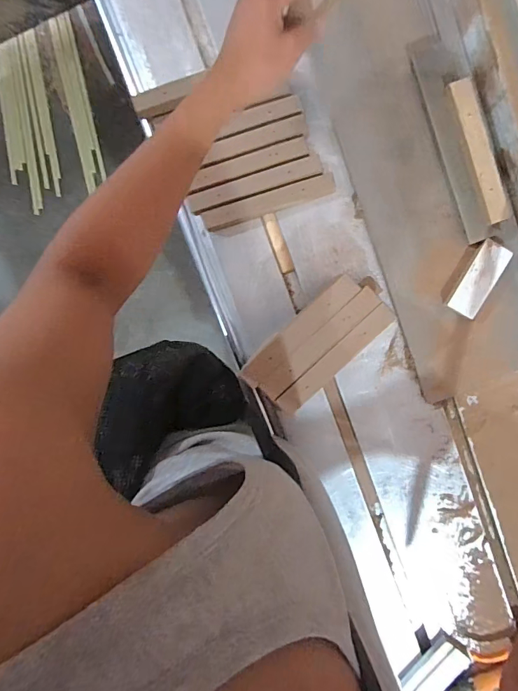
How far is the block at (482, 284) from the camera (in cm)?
53.7
